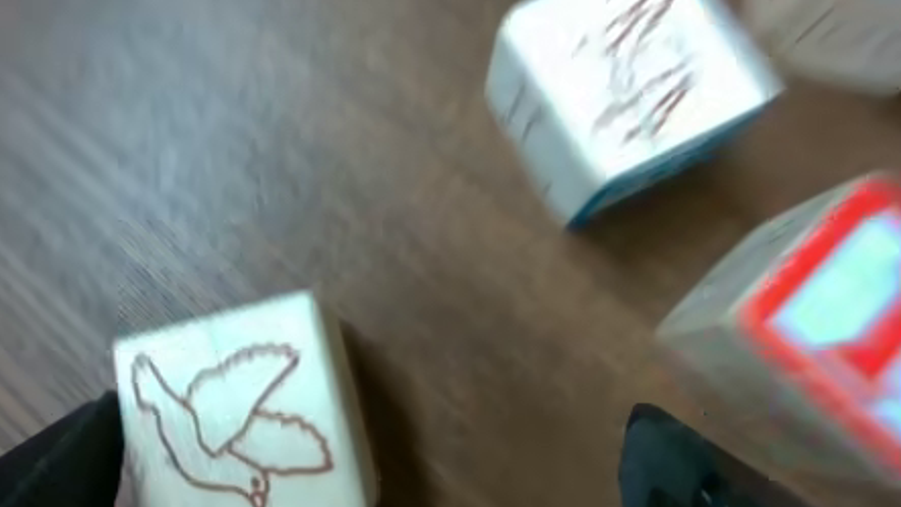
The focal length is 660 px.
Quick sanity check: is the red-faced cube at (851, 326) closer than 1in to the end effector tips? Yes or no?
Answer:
no
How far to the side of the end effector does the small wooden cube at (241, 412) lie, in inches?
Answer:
Approximately 0.7in left.
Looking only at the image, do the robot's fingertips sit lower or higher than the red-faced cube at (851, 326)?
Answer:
The robot's fingertips are lower in the image.
